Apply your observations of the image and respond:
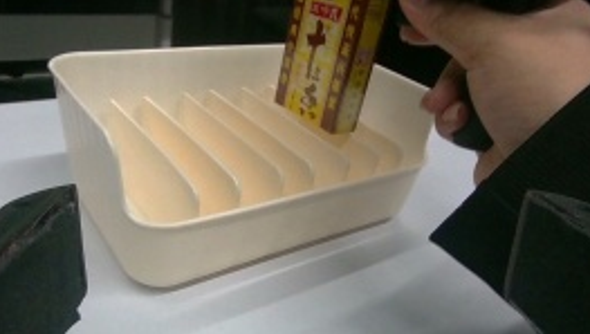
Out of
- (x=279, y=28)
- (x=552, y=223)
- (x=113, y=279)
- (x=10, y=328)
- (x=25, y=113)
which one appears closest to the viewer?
(x=10, y=328)

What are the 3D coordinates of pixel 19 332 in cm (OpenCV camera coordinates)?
(-4.1, 2.5, 6.7)

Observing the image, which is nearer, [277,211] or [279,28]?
[277,211]

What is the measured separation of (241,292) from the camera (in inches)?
10.69

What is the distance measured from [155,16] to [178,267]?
1751 mm

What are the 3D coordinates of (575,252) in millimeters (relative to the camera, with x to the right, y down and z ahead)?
(44, 14, 81)

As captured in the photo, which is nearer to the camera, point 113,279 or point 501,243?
point 501,243

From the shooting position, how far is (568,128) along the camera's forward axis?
0.19m

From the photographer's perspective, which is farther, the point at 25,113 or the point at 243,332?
the point at 25,113

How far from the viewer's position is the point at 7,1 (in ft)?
5.66

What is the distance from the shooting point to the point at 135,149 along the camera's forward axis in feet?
0.95

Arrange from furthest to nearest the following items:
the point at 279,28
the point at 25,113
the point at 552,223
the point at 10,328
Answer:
the point at 279,28 > the point at 25,113 > the point at 552,223 > the point at 10,328

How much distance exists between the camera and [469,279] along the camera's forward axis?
32.4cm

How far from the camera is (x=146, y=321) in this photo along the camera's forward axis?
239 mm

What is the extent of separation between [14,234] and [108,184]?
0.570ft

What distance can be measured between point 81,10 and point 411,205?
6.321 ft

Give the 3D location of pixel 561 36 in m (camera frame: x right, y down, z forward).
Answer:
(0.111, -0.054, 0.217)

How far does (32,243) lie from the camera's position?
0.07 meters

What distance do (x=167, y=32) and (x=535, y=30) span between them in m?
1.77

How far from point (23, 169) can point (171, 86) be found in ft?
0.41

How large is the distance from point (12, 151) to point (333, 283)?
264mm

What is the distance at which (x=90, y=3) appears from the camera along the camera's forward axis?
1.93 metres

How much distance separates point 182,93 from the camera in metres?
0.35
